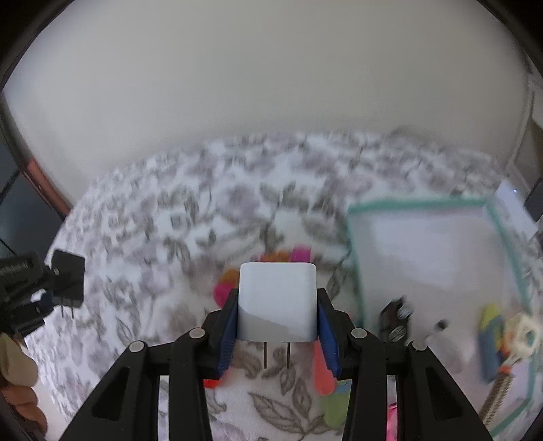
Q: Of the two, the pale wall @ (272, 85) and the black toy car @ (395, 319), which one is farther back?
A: the pale wall
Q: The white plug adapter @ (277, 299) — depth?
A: ~3.9 in
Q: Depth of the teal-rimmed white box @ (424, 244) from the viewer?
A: ~7.7 in
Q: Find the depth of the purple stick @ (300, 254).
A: ~8.4 in
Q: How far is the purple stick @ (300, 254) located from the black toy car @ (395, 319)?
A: ~4.5 in
